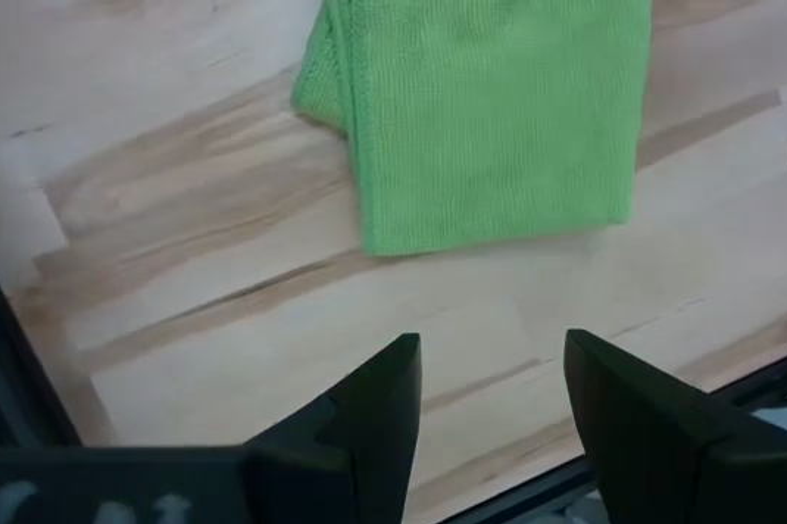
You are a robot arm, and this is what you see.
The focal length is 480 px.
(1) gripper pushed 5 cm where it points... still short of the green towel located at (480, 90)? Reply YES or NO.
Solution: YES
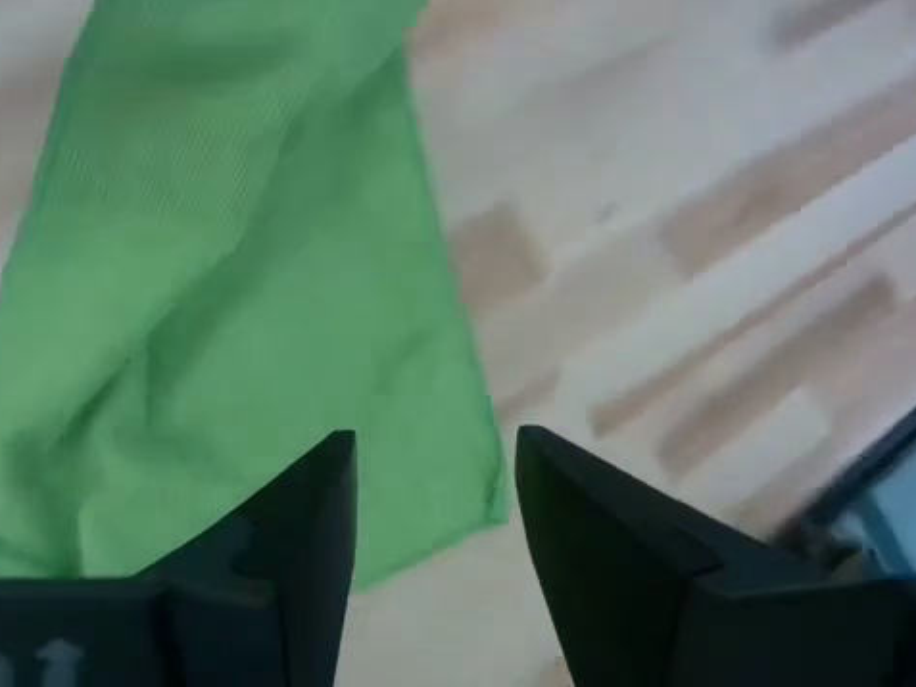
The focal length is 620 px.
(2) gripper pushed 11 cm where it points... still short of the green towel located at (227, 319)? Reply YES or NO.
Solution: YES
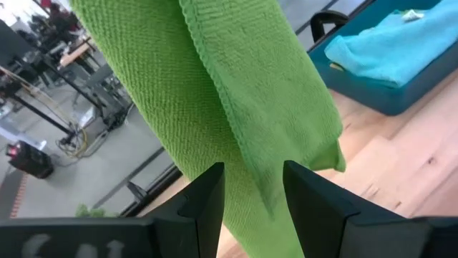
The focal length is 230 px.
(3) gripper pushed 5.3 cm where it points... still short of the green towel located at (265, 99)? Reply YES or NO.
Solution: NO
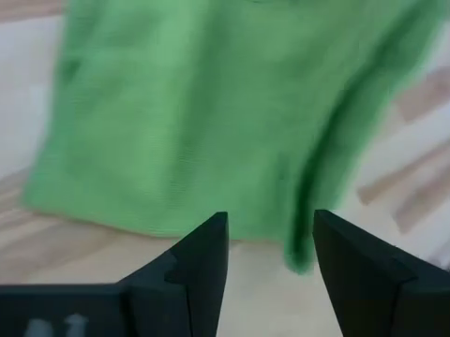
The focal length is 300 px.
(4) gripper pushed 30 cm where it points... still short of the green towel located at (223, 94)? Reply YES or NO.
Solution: NO
